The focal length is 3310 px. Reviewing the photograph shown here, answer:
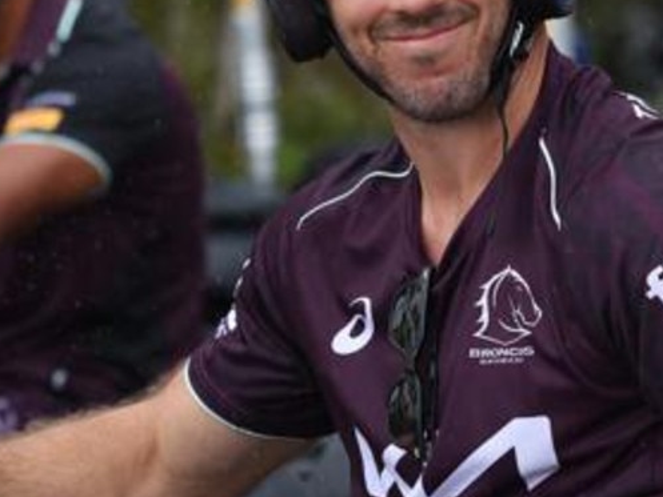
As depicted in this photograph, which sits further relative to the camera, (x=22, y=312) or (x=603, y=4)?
(x=603, y=4)

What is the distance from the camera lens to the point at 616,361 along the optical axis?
3.44 meters

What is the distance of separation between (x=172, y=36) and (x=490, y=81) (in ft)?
27.4

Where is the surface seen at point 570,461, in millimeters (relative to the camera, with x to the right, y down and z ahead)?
(251, 225, 3480)

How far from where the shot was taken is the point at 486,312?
354 centimetres

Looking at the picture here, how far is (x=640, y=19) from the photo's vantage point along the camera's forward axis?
40.4 feet

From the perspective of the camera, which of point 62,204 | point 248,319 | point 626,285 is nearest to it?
point 626,285

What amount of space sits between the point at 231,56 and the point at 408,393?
325 inches

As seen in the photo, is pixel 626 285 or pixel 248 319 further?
pixel 248 319

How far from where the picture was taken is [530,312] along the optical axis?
350 centimetres

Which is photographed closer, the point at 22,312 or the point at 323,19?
the point at 323,19

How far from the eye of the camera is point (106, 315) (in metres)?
6.38

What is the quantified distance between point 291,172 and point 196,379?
293 inches

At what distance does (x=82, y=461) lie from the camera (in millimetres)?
4168

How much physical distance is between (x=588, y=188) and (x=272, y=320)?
23.6 inches

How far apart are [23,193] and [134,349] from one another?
42 cm

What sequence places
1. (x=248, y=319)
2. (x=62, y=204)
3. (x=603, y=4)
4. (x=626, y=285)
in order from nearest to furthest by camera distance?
(x=626, y=285)
(x=248, y=319)
(x=62, y=204)
(x=603, y=4)

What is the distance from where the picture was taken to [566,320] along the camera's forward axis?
346 centimetres

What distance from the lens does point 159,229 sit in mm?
6440

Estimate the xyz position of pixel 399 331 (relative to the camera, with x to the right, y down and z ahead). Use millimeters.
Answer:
(75, 91, 3624)

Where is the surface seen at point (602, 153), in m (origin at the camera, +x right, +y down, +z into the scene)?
(0.29, -0.10, 3.50)

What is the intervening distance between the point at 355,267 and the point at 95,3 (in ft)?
9.55

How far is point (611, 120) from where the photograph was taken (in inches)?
140
